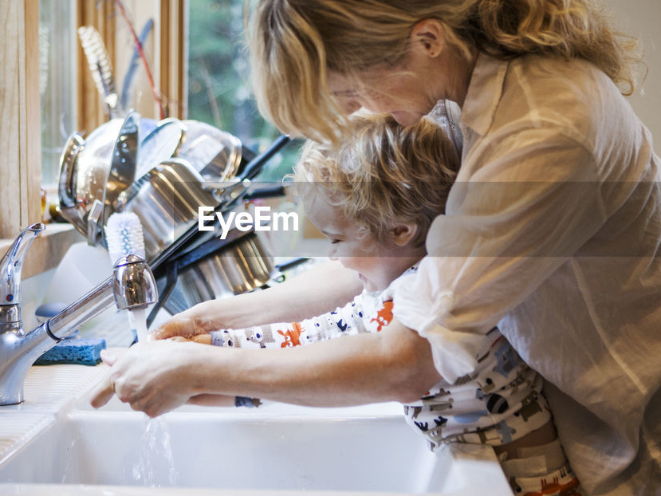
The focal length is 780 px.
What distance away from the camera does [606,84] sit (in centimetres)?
79

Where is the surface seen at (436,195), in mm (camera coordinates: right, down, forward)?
(134, -66, 987)

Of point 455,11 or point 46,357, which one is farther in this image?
point 46,357

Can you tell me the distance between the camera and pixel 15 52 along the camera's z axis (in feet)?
4.37

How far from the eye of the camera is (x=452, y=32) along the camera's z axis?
0.81 meters

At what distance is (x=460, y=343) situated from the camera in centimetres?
75

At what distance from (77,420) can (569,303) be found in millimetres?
667

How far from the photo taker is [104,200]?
1377 millimetres

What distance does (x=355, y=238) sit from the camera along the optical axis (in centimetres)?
103

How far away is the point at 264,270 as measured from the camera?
59.9 inches

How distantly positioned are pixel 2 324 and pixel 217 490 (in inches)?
17.7

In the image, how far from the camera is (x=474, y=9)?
2.70 ft

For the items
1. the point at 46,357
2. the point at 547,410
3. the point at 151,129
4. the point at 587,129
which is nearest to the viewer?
the point at 587,129

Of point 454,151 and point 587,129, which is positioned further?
point 454,151

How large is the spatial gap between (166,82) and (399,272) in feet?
4.81

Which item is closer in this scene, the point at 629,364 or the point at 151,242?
the point at 629,364

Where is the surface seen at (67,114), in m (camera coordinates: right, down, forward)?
(-0.70, -0.35, 2.06)

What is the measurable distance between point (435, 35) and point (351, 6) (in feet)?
0.31

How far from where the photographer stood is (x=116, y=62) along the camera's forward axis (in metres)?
2.26

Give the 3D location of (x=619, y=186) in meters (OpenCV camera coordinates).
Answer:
(0.29, -0.06, 0.79)

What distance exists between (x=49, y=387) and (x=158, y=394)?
1.20ft

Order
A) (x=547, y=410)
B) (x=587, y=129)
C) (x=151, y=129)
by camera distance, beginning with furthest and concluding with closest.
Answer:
(x=151, y=129), (x=547, y=410), (x=587, y=129)

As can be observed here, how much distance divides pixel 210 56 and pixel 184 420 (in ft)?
6.58
